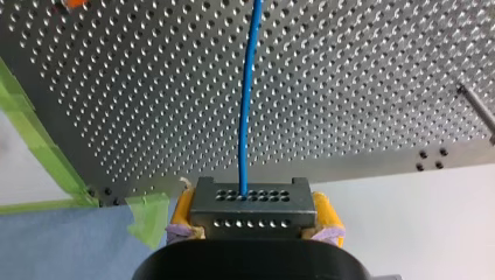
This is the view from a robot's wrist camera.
<question>What is the direct line distance between point (x=156, y=55) and point (x=362, y=76)? (Unit: m) Number only.</question>
<answer>0.247</answer>
<question>the depth at point (x=163, y=103)? (Unit: m) Number only.</question>
<answer>0.453</answer>
<question>How much farther from the camera is point (x=13, y=256) than point (x=349, y=55)? (Unit: m) Number only.</question>
<answer>0.302</answer>
